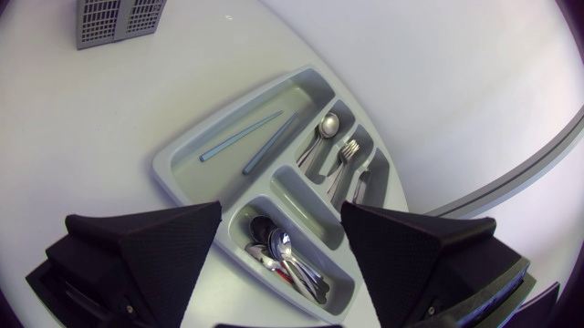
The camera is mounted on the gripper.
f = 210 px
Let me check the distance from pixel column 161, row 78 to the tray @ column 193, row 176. Straight line: 0.15 m.
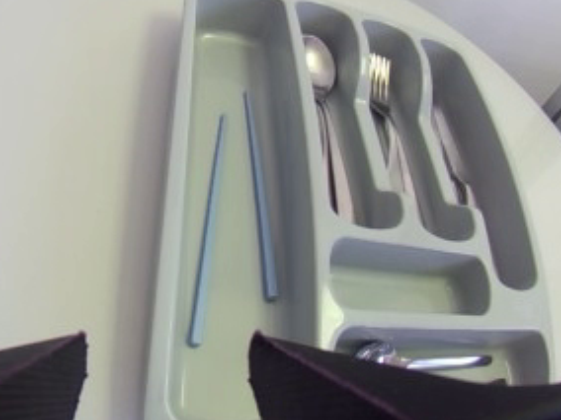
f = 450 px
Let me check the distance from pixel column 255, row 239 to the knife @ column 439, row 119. Straight line: 0.25 m.
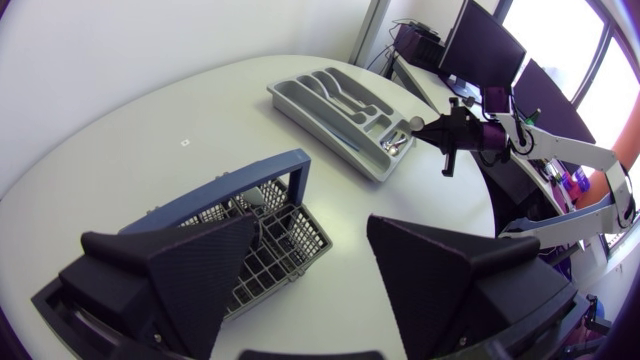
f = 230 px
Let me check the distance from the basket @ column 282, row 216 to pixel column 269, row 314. Straight line: 0.16 m.
